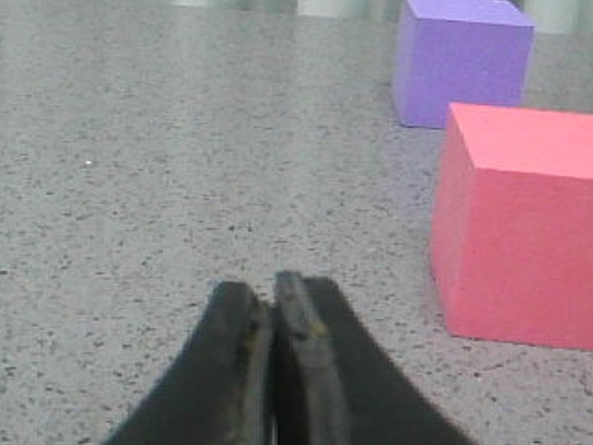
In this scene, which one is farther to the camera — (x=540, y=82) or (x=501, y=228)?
(x=540, y=82)

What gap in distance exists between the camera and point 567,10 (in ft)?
2.302

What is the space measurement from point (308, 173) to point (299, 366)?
313 mm

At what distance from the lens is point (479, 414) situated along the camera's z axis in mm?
267

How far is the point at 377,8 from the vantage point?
705mm

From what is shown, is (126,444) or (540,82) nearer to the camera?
(126,444)

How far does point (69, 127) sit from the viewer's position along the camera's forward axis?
0.437 m

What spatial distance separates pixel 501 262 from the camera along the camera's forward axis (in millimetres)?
290

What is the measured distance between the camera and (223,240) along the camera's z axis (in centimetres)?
34.8

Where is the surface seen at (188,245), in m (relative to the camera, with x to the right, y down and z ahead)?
(-0.041, 0.009, 0.341)

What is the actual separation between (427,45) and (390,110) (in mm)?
49

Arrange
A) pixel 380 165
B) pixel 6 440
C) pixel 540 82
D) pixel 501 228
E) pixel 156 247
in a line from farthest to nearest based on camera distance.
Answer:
1. pixel 540 82
2. pixel 380 165
3. pixel 156 247
4. pixel 501 228
5. pixel 6 440

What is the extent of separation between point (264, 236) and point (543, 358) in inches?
4.44

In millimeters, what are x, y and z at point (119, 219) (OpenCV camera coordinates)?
(-69, -1, 354)

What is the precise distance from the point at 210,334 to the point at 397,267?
0.786 ft

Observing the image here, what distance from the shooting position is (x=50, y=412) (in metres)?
0.251

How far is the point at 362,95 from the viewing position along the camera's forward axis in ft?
1.700

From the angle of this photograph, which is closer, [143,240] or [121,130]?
[143,240]

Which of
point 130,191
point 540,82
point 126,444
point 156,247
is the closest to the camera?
point 126,444

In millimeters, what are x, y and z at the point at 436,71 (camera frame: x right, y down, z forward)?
(73, -78, 468)

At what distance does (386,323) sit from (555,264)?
57mm

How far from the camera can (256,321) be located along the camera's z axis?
0.110m

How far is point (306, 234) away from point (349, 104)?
0.164 metres
